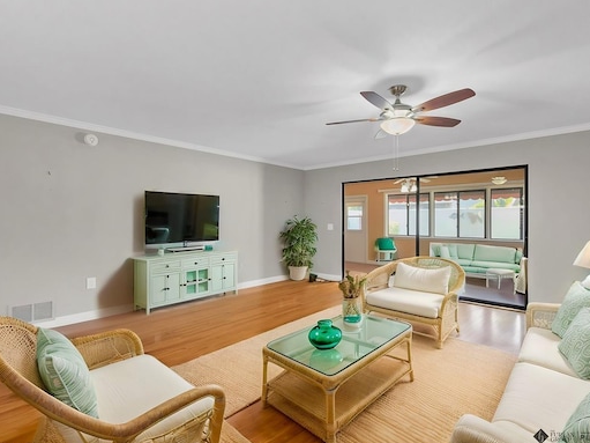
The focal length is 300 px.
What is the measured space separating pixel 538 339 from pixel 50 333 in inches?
122

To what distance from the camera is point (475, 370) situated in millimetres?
2594

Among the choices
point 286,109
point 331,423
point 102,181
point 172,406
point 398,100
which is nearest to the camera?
point 172,406

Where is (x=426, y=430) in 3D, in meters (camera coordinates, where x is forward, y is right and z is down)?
(1.86, 0.81, 1.28)

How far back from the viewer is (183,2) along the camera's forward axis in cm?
175

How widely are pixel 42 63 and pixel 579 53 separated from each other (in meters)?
4.02

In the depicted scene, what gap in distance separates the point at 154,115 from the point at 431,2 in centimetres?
301

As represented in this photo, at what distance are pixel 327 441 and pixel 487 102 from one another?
337 cm

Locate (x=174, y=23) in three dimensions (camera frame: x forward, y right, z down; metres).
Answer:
(1.92, -0.75, -1.23)

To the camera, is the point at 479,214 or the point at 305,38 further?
the point at 479,214

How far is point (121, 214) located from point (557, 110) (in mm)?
5469

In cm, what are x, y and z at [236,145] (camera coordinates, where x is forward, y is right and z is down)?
(495, -95, -123)

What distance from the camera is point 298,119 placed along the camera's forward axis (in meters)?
3.68

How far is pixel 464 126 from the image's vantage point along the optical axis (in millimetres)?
3999

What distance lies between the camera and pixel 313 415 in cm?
191

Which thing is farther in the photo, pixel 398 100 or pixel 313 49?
pixel 398 100

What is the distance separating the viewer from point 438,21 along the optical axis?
1881 millimetres

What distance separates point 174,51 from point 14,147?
253 cm

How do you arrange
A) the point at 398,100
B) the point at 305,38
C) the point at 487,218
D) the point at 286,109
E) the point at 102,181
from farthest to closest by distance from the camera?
the point at 487,218 > the point at 102,181 > the point at 286,109 > the point at 398,100 > the point at 305,38

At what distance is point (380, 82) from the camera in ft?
8.86

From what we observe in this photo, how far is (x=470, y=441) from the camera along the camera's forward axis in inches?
45.9

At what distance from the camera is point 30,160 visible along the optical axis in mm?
3470

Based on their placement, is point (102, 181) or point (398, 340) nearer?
point (398, 340)
